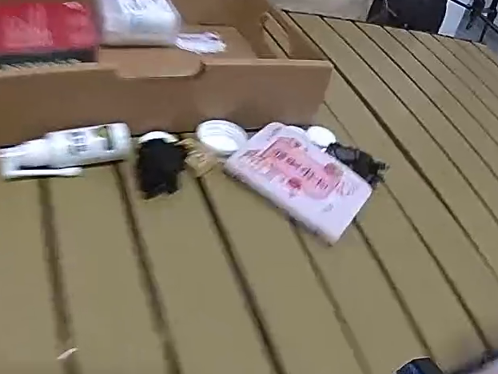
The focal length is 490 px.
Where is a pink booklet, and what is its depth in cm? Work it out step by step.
Position in the image: (322, 195)
Edges: (249, 140), (355, 214)
Apparent span = √((355 - 249)² + (214 - 140)²) = 129 px
Real span ≈ 10.2 cm
Depth = focal length · real span / apparent span = 490 · 10.2 / 129 = 38.7 cm
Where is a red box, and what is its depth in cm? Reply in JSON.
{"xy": [25, 31], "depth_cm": 42.4}
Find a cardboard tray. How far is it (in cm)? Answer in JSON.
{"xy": [171, 90], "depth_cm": 37.0}
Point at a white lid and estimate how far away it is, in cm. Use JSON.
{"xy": [220, 136], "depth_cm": 39.2}
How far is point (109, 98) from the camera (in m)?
0.361
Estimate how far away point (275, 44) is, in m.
0.493
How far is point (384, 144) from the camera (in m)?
0.464
